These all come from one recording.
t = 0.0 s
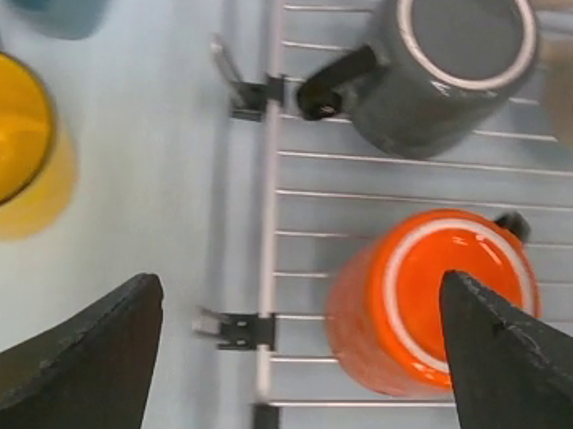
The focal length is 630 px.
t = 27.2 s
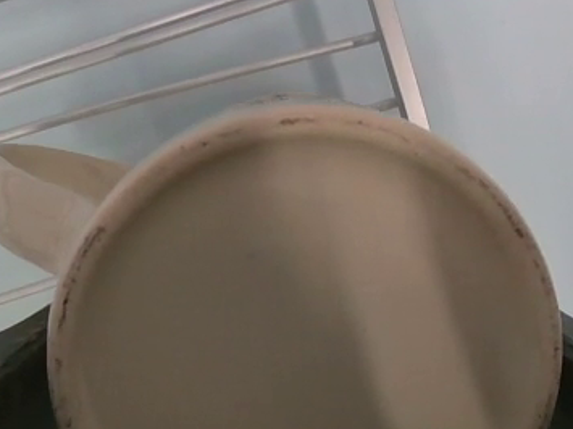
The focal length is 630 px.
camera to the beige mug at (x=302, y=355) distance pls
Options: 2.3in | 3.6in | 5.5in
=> 3.6in
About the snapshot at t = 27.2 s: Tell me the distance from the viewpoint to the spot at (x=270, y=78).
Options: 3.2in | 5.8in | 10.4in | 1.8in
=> 10.4in
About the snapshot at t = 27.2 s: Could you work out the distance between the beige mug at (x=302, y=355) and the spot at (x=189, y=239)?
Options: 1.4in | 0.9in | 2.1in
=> 0.9in
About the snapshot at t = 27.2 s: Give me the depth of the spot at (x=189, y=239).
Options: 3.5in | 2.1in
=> 3.5in
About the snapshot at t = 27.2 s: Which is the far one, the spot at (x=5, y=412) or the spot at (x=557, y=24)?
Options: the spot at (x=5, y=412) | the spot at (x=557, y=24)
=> the spot at (x=557, y=24)
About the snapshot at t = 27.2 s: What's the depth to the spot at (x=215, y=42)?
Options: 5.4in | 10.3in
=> 10.3in
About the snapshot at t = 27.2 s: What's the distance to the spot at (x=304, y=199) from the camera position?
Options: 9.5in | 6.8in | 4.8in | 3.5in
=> 3.5in
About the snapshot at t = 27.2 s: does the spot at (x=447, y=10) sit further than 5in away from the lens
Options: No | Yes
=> Yes
